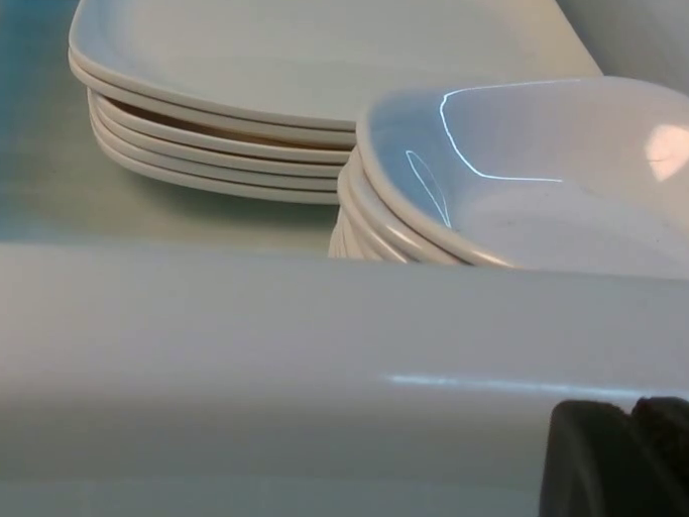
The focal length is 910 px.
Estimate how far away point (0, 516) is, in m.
0.133
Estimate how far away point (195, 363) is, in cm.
11.9
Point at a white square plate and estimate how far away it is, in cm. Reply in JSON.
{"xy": [253, 19], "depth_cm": 45.8}
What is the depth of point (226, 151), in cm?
37.2
